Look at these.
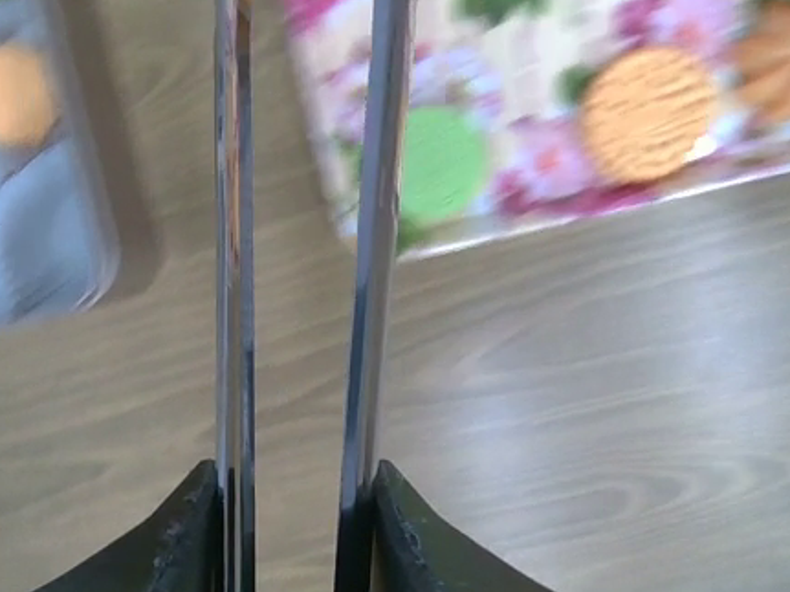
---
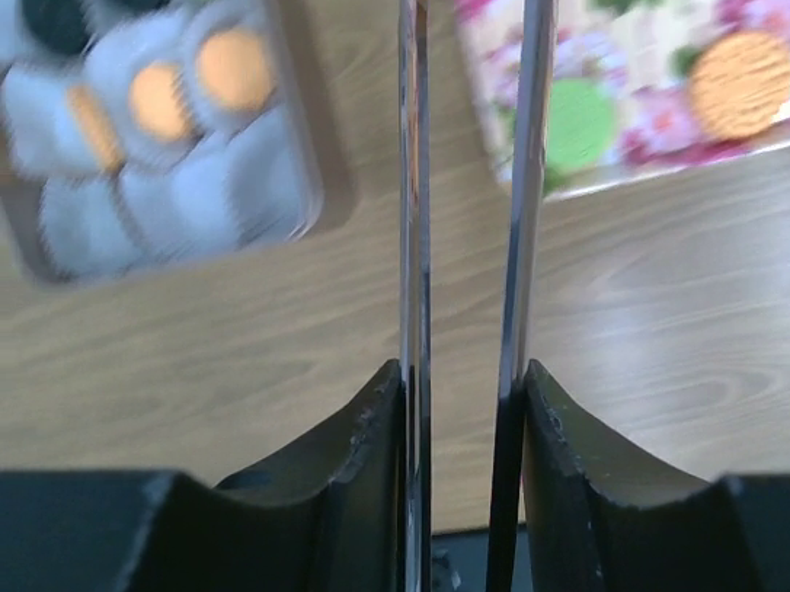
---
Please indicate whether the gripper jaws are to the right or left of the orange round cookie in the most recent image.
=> Left.
